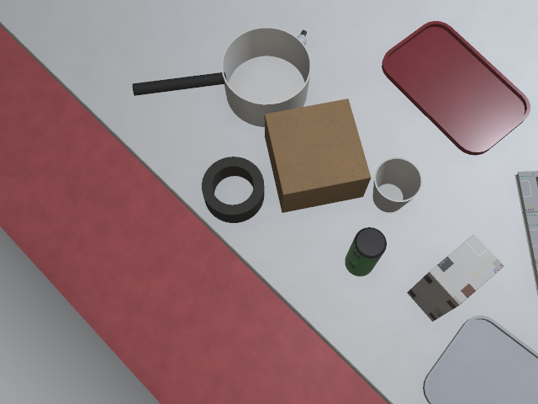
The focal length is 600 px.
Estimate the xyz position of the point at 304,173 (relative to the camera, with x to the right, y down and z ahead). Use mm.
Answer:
(63, -49, 1057)

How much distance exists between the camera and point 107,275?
174.0cm

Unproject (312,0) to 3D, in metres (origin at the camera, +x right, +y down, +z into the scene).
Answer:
(0.093, -0.434, 1.301)

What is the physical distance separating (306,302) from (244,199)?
22.6 cm

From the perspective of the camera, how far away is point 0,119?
6.274 feet

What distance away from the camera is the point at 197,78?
3.660 ft

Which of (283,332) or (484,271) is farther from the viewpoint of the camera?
(283,332)

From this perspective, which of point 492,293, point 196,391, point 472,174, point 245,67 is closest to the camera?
point 492,293

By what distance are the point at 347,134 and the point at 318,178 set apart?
10.1 centimetres

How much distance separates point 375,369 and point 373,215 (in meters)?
0.28

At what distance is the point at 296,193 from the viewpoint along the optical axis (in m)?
1.05

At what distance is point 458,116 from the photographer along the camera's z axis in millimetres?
1202

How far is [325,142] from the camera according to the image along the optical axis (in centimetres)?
107.8

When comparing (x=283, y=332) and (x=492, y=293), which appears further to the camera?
(x=283, y=332)

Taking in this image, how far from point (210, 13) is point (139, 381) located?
3.196 ft

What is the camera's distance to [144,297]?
1.72 meters

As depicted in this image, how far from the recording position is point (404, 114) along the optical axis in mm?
1206
